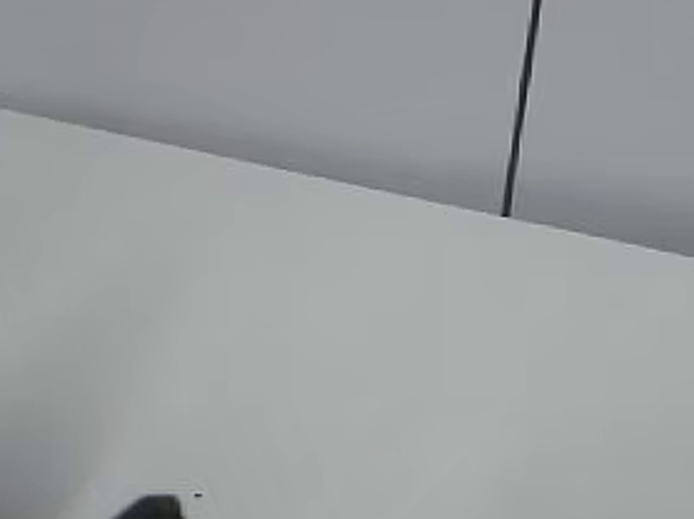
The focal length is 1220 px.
How far is the surface at column 168, row 205 from me, looking through this camera? Answer in metres.
0.617 m
Looking at this photo, what's the depth of the surface at column 505, row 457? Answer in metres.
0.489 m
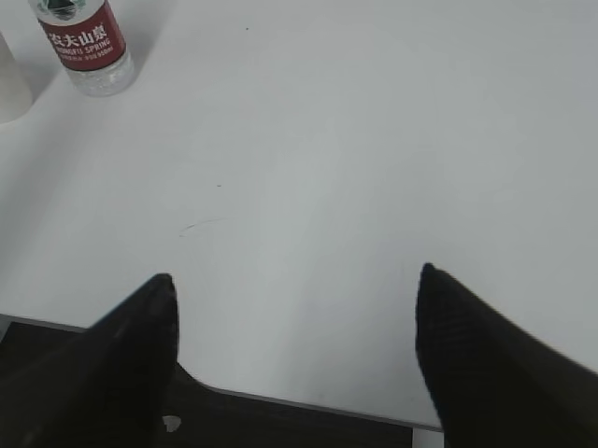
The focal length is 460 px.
How far is the surface at column 319, row 176 from me, looking through this camera? Answer in metres.
0.409 m
Looking at this photo, what's the depth of the surface at column 301, row 252? Answer in metres.
0.368 m
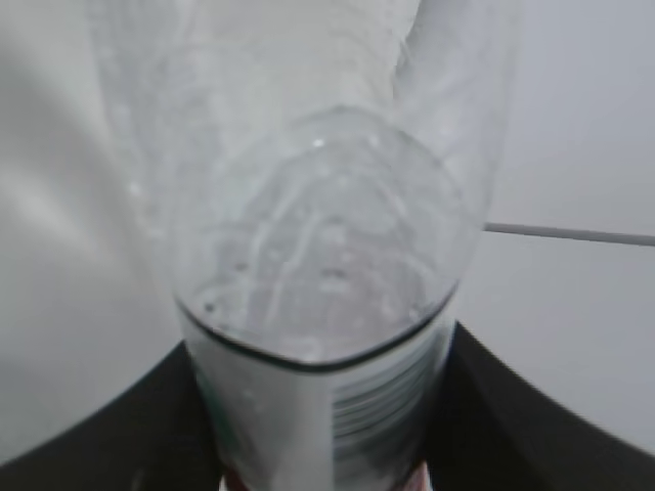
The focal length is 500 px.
How far is the surface at column 50, row 411 from me, looking through this camera? Answer in metres.
0.210 m
Looking at this photo, what's the depth of the surface at column 50, row 108? Answer in metres.
0.203 m
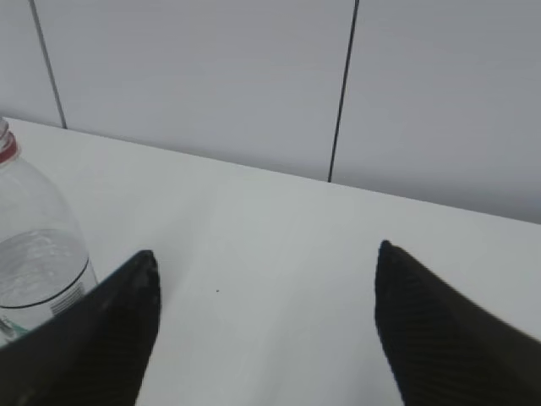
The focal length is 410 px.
How far is the surface at column 345, row 188 from me, looking through this camera? Answer in metres.
0.548 m
Looking at this photo, what's the depth of the surface at column 196, row 343? Answer in metres.
0.357 m
